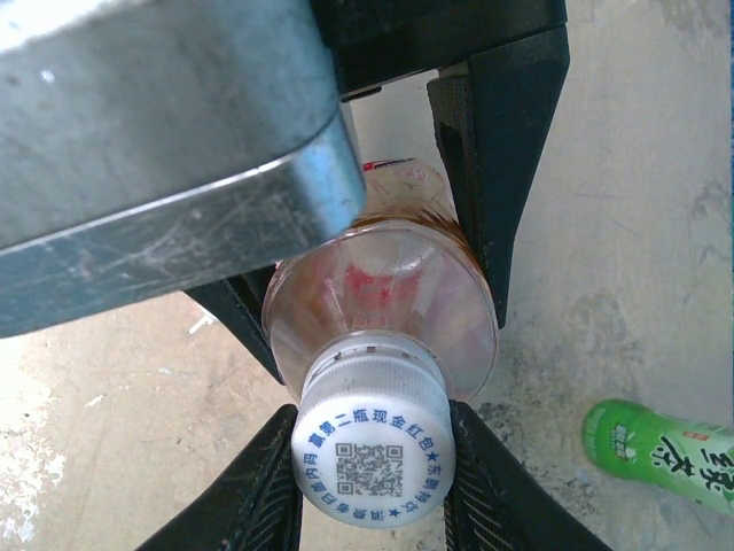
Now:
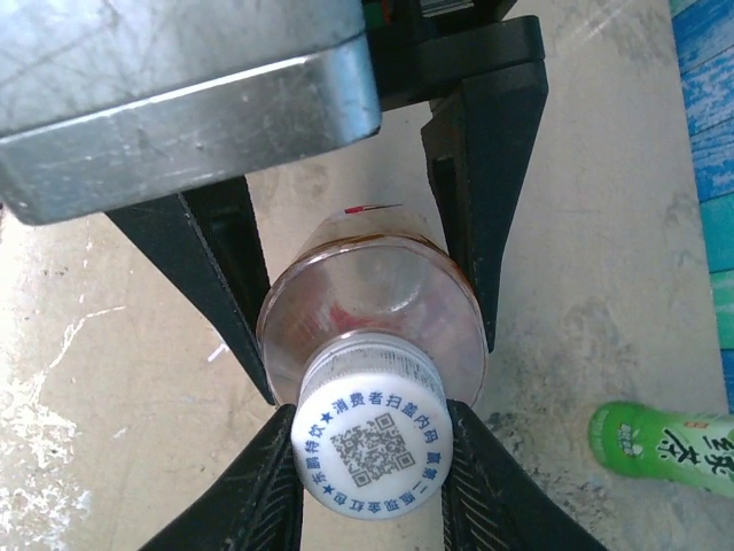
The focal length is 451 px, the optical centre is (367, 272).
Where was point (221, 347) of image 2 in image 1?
[204, 319]
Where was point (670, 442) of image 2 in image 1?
[665, 450]
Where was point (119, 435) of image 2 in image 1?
[94, 403]
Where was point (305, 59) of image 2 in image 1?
moved
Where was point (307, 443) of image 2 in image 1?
moved
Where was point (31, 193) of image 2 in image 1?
moved
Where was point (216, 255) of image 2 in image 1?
moved
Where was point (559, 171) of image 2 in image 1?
[581, 151]
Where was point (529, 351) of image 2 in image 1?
[528, 342]
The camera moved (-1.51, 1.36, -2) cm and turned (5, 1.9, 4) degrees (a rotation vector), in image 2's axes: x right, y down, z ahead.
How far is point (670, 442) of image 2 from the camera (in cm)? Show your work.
Match in image 1: (665, 450)
Lens distortion: small
Corrected for the turn = (665, 450) rotated by (-5, -1.9, -4) degrees = (668, 471)
Disparity in y = 471 - 442 = 29 px
Pixels from centre = 471 - 272 = 199 px
Depth = (focal length * move down - pixels from centre * move ahead) / disparity = (451 * 1.36 - 199 * (-2)) / 29 = (613.36 - (-398)) / 29 = 1011.36 / 29 = 34.9 cm
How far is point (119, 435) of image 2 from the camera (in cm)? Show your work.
Match in image 1: (94, 403)
Lens distortion: small
Corrected for the turn = (94, 403) rotated by (-5, -1.9, -4) degrees = (76, 471)
Disparity in x = 76 - 119 = -43 px
Pixels from centre = 76 - 367 = -291 px
Depth = (focal length * move right - pixels from centre * move ahead) / disparity = (451 * (-1.51) - (-291) * (-2)) / (-43) = (-681.01 - 582) / (-43) = -1263.01 / (-43) = 29.4 cm
